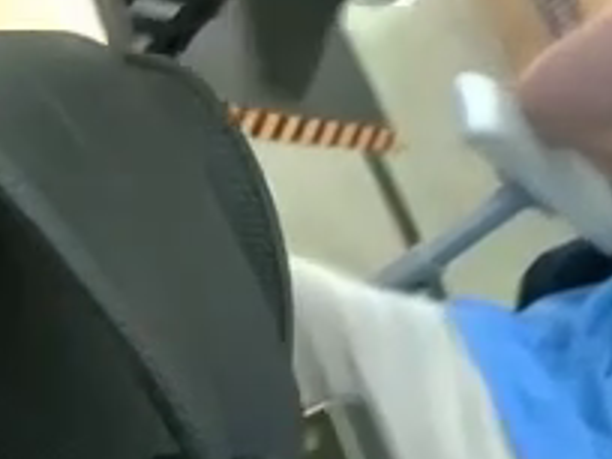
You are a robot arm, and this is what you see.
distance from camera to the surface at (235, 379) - 0.116 meters.
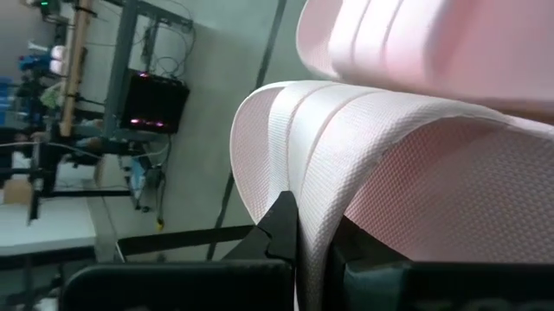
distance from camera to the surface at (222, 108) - 1.787 meters.
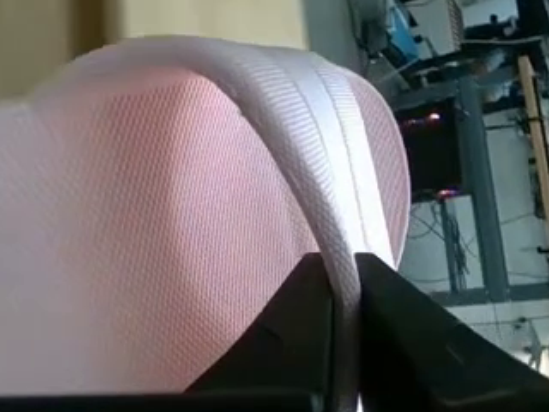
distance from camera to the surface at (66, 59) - 0.293 meters.
